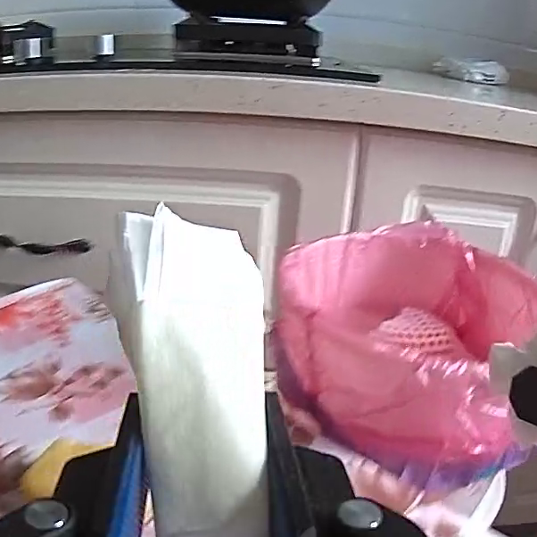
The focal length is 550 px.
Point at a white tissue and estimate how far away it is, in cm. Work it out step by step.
Location: (185, 287)
Edge pixels: (142, 419), (263, 402)
Size in the image = sqrt((263 - 142)^2 + (419 - 402)^2) = 122 px
Real size ≈ 2.4 cm
Depth = focal length * real size / size in the image = 550 * 2.4 / 122 = 10.8 cm
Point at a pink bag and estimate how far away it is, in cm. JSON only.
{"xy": [383, 351], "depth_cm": 31.7}
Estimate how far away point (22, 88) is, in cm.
55.4
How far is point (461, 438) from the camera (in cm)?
32.1
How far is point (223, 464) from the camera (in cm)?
9.9
